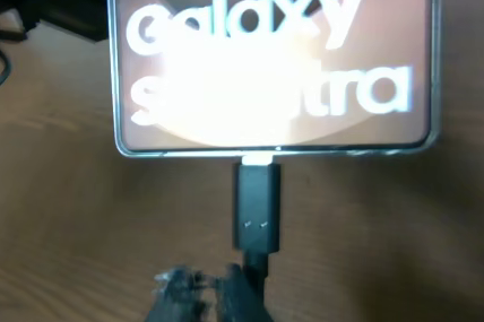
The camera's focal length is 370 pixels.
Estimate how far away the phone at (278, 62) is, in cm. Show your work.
Physical size ≈ 7.5 cm
Endpoints: (111, 62), (438, 62)
Size in pixels = 438 - 111 = 327 px
Depth = focal length · physical size / size in pixels = 370 · 7.5 / 327 = 8.5 cm
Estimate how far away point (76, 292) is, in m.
0.276
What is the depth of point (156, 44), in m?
0.091
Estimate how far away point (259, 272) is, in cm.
8.8
